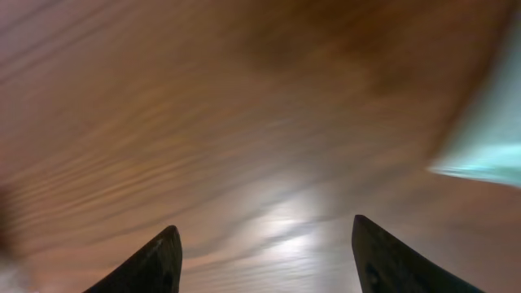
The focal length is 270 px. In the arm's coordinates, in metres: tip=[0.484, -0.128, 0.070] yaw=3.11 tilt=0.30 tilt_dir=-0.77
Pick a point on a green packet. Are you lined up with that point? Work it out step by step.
Green packet: pixel (480, 157)
Where the gripper would land: (286, 173)
Gap right in the image ≈ 0.104 m
Gap up in the image ≈ 0.018 m
Image right, in the arm's axes = (cos(yaw), sin(yaw)) = (cos(3.11), sin(3.11)) = (-1.000, 0.032)
Image up, in the arm's axes = (-sin(yaw), cos(yaw)) = (-0.032, -1.000)
Move = gap right × image right + gap up × image up = 0.104 × (-1.000, 0.032) + 0.018 × (-0.032, -1.000) = (-0.105, -0.015) m
Target = tip + move = (0.484, -0.128) + (-0.105, -0.015) = (0.379, -0.143) m
Distance to move = √((-0.105)² + (-0.015)²) = 0.106 m
Lined up (within 0.02 m)? 0.106 ≥ 0.02, so no
